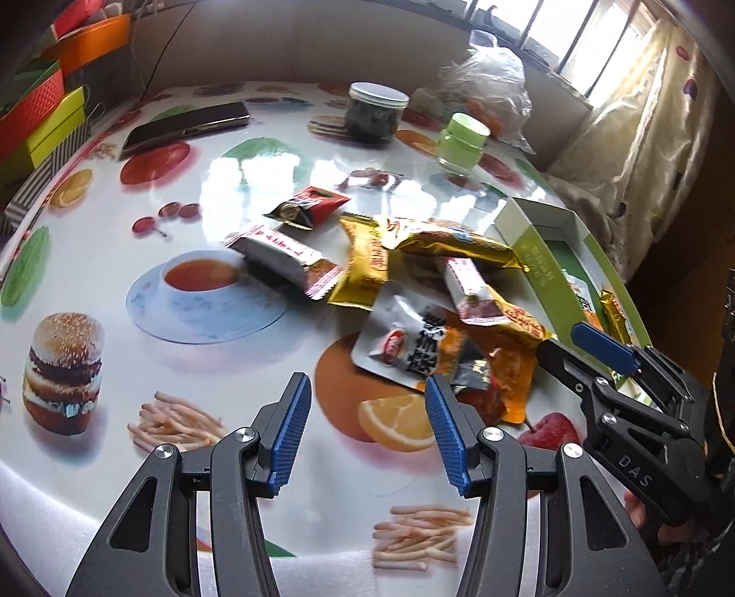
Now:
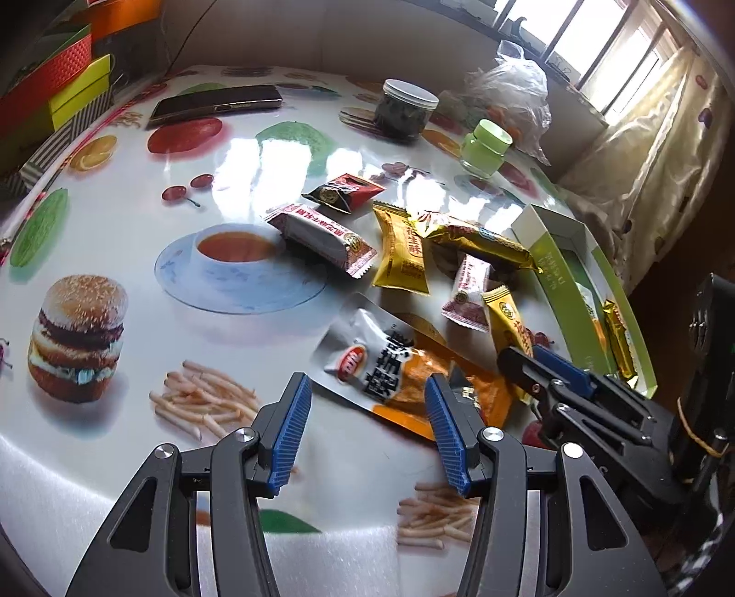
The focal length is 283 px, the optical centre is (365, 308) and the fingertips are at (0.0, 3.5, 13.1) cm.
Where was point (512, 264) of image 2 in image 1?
[495, 264]
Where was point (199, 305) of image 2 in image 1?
[166, 337]
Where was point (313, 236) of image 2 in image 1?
[273, 258]
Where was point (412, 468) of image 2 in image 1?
[388, 489]
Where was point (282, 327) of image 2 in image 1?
[245, 354]
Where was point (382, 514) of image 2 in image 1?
[357, 538]
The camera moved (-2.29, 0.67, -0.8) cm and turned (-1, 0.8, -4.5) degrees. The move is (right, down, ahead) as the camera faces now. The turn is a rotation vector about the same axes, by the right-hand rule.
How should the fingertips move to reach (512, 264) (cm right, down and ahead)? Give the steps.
In image 1: (495, 264)
Lens distortion: too large to triangulate
Depth ≈ 22.3 cm
Right of the camera ≈ 12.9 cm
Down from the camera ≈ -3.9 cm
Offset = (right, down, depth) − fingertips = (12.9, -3.9, 22.3) − (0.0, 3.5, 13.1) = (12.9, -7.4, 9.2) cm
Between the fingers? no
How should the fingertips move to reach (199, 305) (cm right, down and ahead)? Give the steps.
In image 1: (166, 337)
Lens distortion: too large to triangulate
Depth ≈ 13.7 cm
Right of the camera ≈ -9.2 cm
Down from the camera ≈ -0.2 cm
Offset = (right, down, depth) − fingertips = (-9.2, -0.2, 13.7) − (0.0, 3.5, 13.1) = (-9.2, -3.7, 0.6) cm
Between the fingers? no
